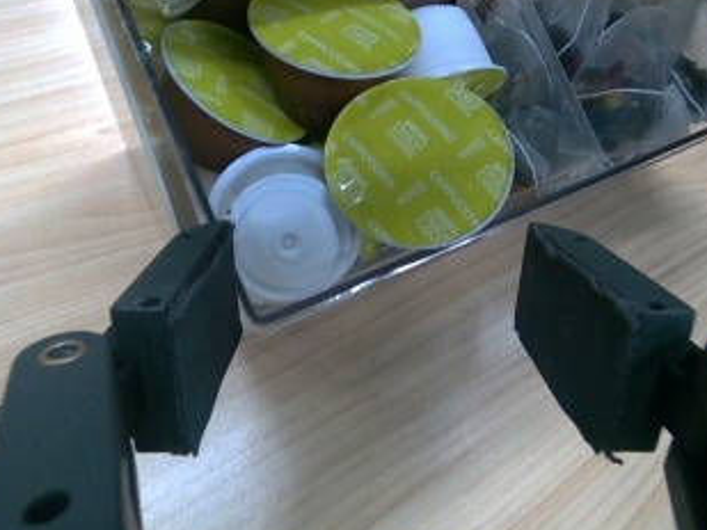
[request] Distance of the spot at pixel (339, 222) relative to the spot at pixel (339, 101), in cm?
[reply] 3.7 cm
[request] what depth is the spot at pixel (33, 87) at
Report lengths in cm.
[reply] 28.0 cm
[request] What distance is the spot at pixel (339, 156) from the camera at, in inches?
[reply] 5.5 in
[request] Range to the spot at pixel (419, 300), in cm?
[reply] 21.9 cm
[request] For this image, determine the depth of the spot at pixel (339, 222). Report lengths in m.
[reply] 0.141 m
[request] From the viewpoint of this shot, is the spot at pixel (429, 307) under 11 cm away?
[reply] No
